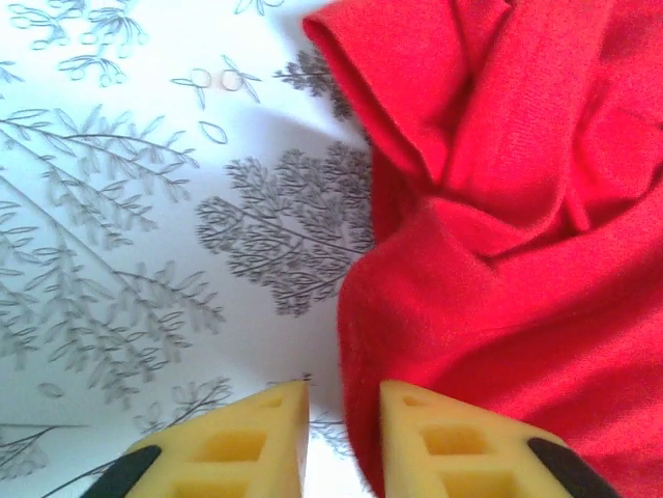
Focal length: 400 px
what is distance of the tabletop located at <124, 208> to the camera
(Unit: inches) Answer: 4.4
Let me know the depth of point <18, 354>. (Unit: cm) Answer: 10.3
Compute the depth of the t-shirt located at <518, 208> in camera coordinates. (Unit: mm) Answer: 117
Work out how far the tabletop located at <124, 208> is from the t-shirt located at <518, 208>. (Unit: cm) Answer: 11.2
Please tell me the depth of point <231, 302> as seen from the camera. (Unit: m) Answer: 0.121
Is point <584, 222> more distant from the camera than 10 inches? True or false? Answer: false
